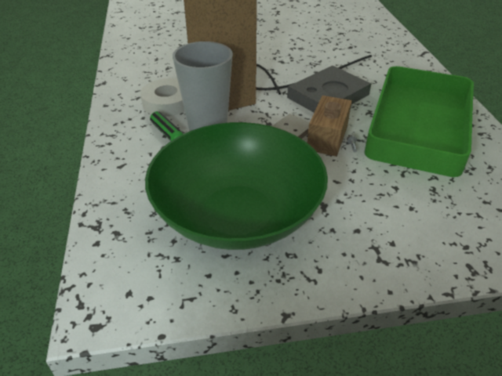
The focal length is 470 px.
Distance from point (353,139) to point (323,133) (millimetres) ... 51
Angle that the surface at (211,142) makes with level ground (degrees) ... 61
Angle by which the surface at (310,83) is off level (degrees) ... 1
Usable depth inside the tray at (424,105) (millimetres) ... 28
